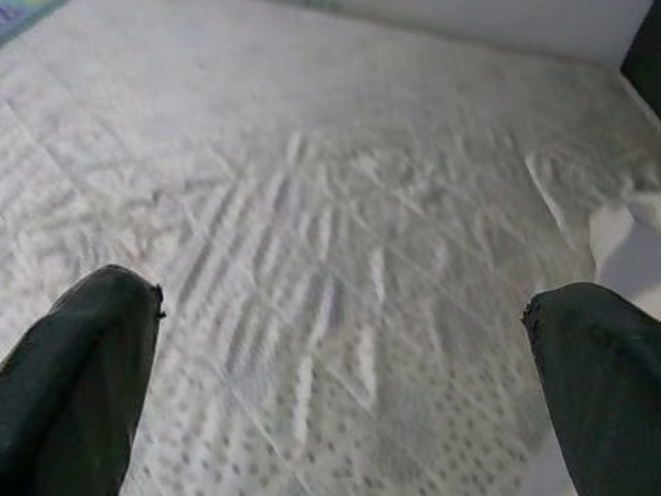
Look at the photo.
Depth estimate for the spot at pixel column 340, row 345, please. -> Around 56.0 cm
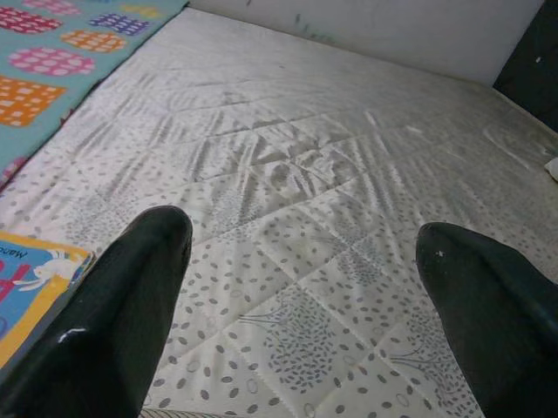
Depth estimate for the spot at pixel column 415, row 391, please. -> Around 29.8 cm
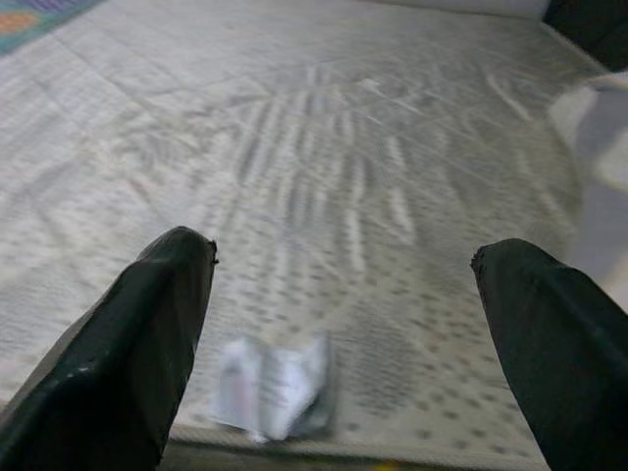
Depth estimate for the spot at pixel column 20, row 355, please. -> Around 30.0 cm
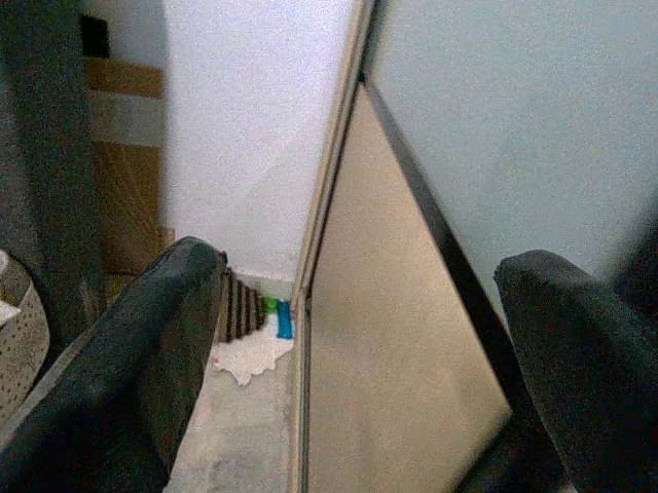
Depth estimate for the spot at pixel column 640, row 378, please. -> Around 6.0 cm
